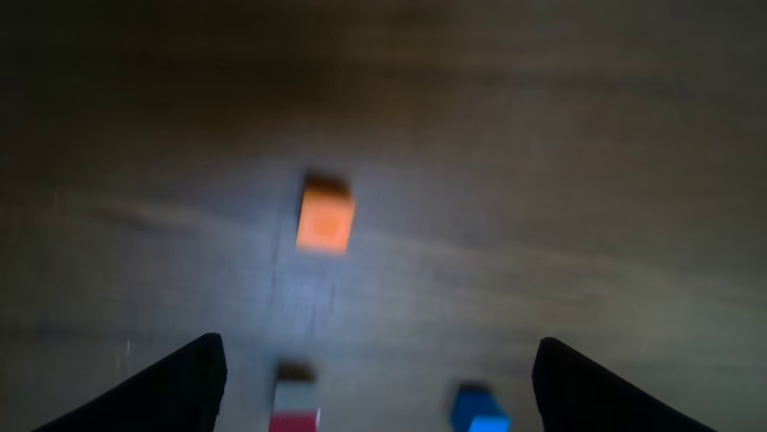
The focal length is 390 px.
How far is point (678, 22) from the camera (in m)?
0.233
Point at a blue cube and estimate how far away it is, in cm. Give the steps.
Pixel: (482, 411)
Opposite edges: (452, 409), (500, 409)
Apparent size = 500 − 452 = 48 px
Actual size ≈ 3.2 cm
Depth = focal length × actual size / apparent size = 390 × 3.2 / 48 = 26.0 cm
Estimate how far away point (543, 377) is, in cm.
8.9
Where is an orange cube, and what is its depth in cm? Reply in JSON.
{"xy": [325, 219], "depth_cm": 19.1}
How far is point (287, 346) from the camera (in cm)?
23.2
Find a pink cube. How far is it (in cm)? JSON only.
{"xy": [295, 406], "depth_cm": 21.7}
